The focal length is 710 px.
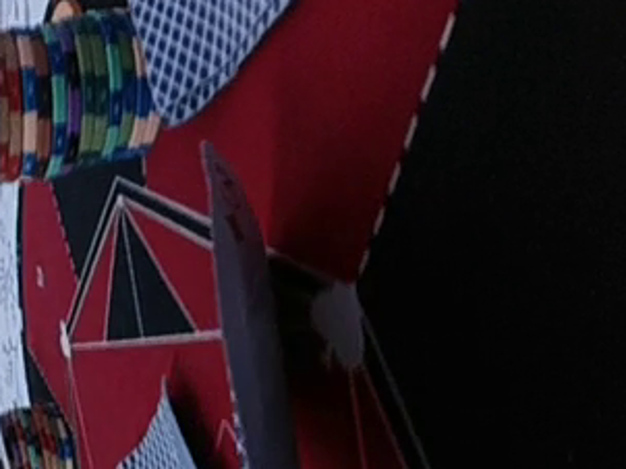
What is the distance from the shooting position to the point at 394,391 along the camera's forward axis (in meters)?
0.11

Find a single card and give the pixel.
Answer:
[255, 414]

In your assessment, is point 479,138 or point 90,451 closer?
point 479,138

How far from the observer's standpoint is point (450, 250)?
0.306 ft

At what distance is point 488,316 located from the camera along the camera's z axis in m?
0.09

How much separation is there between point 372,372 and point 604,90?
0.06 meters

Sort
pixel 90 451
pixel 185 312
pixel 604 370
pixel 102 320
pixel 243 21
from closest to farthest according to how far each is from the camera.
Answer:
pixel 604 370 → pixel 243 21 → pixel 185 312 → pixel 102 320 → pixel 90 451

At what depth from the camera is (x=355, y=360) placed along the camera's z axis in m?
0.11

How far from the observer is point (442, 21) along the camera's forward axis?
0.09 m

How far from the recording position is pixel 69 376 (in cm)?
28.9

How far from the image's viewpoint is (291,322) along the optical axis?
12.8cm

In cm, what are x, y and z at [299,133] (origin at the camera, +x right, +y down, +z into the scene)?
(-0.2, -1.7, 12.0)

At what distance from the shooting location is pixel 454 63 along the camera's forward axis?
0.292 ft

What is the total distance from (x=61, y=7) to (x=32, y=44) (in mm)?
81

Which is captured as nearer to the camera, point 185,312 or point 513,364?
point 513,364

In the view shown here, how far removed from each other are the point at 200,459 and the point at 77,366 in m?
0.12

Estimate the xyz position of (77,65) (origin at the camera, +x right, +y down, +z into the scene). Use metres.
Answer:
(-0.055, -0.040, 0.156)

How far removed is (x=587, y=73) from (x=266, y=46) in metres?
0.07
